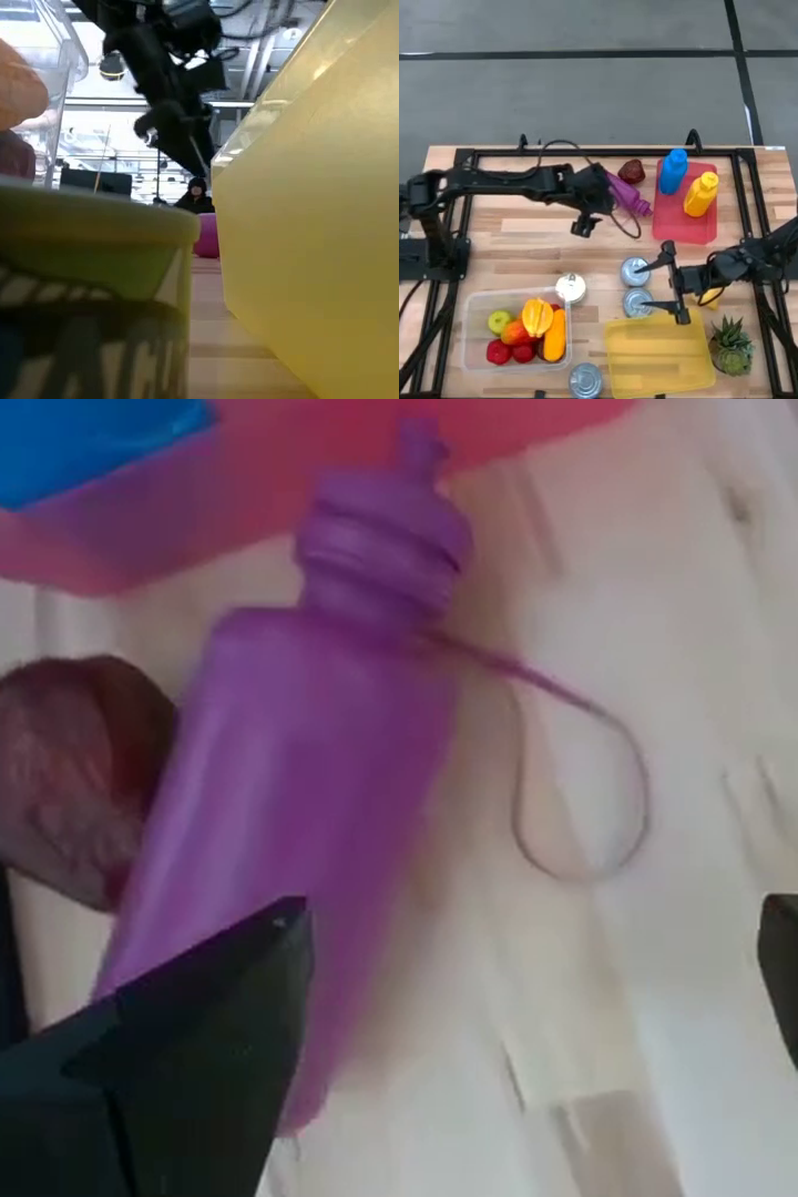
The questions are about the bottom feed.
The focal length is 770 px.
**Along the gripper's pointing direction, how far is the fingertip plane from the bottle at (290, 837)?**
Around 3.1 in

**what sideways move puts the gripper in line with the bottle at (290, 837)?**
Left: 2.3 in

